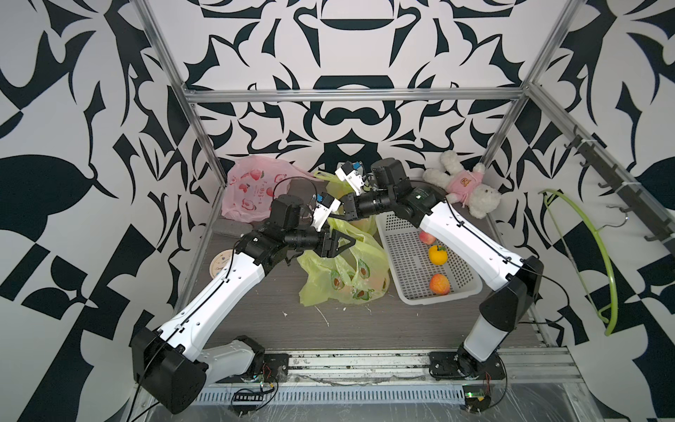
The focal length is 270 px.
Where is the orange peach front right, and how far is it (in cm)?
(439, 284), 84.9 cm
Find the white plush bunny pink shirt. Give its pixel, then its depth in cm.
(467, 187), 109.6 cm
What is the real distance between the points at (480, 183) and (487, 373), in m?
0.693
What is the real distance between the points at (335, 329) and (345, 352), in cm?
7.2
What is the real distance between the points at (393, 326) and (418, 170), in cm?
70.8
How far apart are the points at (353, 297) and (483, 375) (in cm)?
40.9
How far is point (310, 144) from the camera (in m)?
1.129
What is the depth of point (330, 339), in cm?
80.5
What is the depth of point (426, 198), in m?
0.547
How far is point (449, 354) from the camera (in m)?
0.769
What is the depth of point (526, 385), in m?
0.727
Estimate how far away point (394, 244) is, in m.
1.006
